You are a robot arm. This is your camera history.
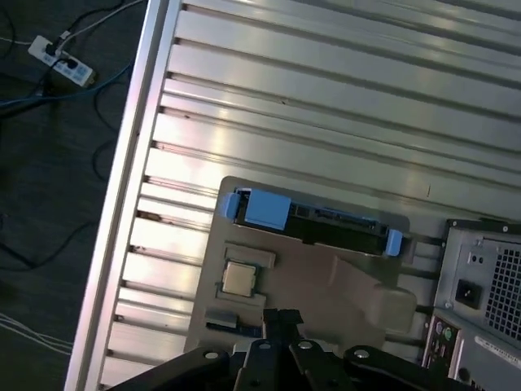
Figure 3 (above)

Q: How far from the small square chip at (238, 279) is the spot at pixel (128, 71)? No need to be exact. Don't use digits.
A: one thousand one hundred six millimetres
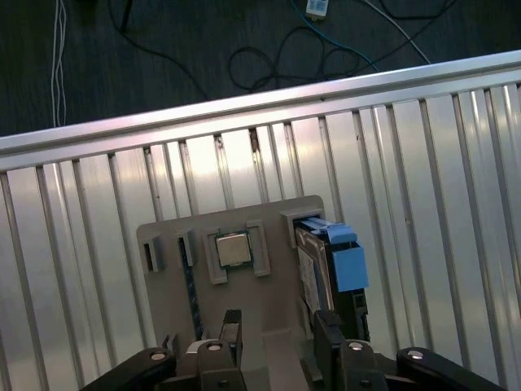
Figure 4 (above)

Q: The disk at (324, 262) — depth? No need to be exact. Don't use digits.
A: two hundred fifteen millimetres
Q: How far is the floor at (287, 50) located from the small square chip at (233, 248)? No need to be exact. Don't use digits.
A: one thousand sixty-two millimetres
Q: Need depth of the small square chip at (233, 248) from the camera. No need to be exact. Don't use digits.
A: three hundred forty-two millimetres
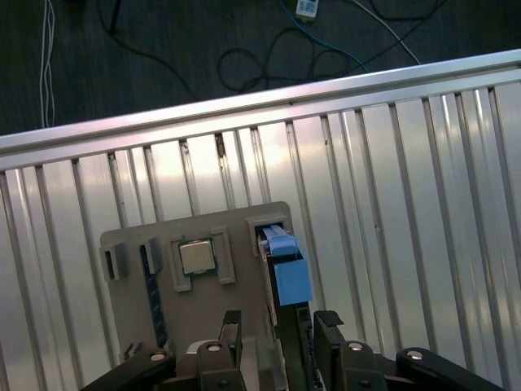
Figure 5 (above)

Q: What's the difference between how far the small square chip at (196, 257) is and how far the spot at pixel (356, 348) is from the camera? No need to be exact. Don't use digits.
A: two hundred twenty-four millimetres
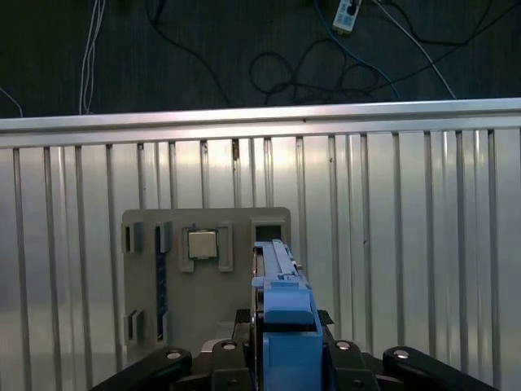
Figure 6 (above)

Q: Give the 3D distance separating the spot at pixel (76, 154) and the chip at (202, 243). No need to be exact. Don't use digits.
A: one hundred ninety-nine millimetres
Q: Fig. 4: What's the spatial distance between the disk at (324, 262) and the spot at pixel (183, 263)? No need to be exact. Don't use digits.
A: one hundred sixty-seven millimetres
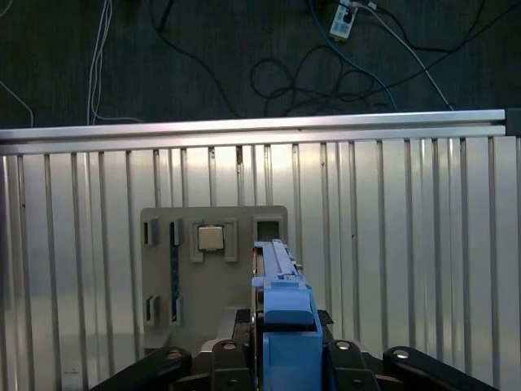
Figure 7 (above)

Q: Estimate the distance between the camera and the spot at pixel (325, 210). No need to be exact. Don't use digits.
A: four hundred sixty-four millimetres
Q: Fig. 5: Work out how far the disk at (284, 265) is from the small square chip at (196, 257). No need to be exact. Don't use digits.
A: one hundred fifty-nine millimetres
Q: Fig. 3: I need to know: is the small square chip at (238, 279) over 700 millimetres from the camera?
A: no
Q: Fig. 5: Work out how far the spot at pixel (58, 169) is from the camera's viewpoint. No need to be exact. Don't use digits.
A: three hundred fifty-one millimetres
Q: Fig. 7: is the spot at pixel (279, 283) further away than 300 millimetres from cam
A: no
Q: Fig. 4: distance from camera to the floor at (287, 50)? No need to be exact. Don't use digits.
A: one thousand two hundred millimetres
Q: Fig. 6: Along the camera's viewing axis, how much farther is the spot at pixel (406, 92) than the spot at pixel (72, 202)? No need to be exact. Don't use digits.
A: eight hundred twenty-eight millimetres
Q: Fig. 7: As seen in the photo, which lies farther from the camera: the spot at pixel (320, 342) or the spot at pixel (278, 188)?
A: the spot at pixel (278, 188)
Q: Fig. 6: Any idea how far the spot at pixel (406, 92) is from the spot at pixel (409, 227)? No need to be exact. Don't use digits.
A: one thousand twenty millimetres
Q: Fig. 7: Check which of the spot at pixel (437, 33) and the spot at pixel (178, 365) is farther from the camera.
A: the spot at pixel (437, 33)
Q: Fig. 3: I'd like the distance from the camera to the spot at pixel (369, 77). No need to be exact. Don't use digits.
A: three hundred sixty-seven millimetres
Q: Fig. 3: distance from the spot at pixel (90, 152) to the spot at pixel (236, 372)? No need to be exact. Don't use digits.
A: one thousand two hundred fifty-one millimetres
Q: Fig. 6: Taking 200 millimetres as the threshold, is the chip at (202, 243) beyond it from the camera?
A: yes
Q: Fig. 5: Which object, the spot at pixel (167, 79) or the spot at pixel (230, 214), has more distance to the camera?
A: the spot at pixel (167, 79)
